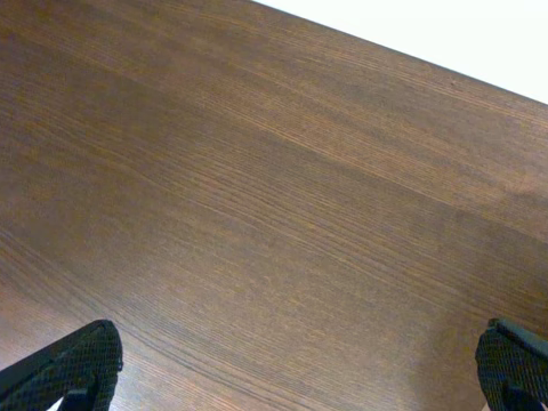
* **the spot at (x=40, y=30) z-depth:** 495 mm
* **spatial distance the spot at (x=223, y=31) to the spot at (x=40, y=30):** 237 mm
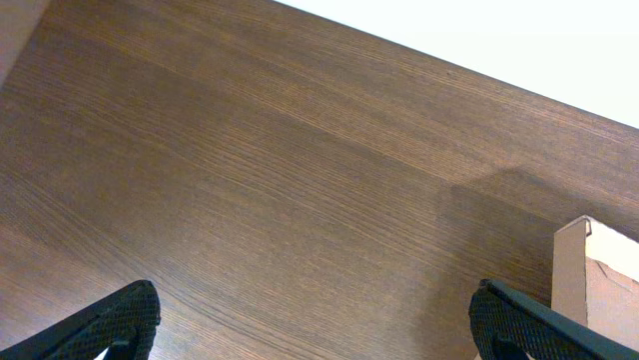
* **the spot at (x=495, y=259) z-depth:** 385 mm
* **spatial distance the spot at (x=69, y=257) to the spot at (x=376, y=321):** 396 mm
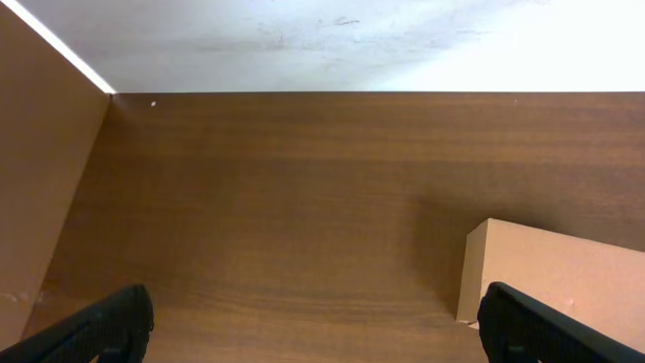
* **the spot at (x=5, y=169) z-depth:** 540 mm
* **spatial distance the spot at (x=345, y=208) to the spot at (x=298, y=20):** 315 mm
